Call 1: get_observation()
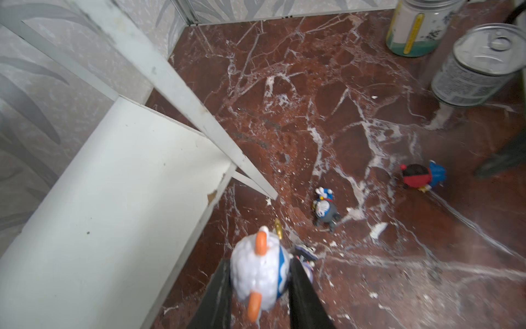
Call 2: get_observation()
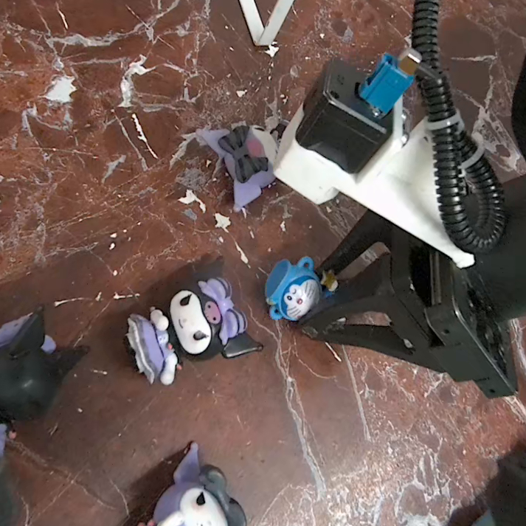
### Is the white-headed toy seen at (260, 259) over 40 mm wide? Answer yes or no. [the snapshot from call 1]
No

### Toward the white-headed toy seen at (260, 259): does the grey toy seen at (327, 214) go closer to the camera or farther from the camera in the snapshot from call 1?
closer

